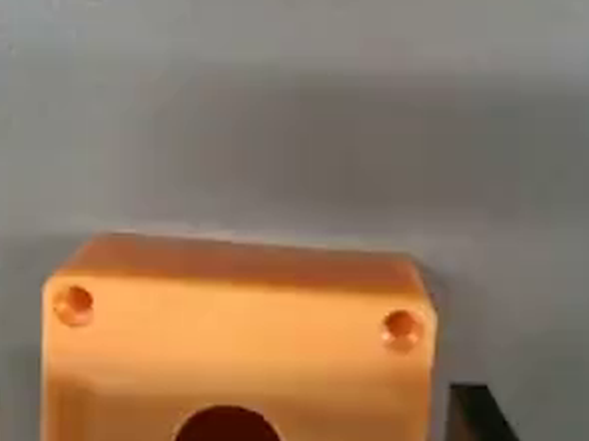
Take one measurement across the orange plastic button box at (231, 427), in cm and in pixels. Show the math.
True size ≈ 7.5 cm
Edge pixels: (42, 415), (425, 440)
Size in the image = √((425 − 42)² + (440 − 415)²) = 384 px
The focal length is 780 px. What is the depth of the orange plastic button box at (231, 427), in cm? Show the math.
Distance = focal length × true size ÷ size in the image = 780 × 7.5 ÷ 384 = 15.2 cm
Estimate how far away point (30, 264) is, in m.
0.18
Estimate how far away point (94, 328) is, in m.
0.15
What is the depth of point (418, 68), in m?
0.17
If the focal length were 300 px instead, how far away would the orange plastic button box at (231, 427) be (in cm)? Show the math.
Distance = focal length × true size ÷ size in the image = 300 × 7.5 ÷ 384 = 5.9 cm
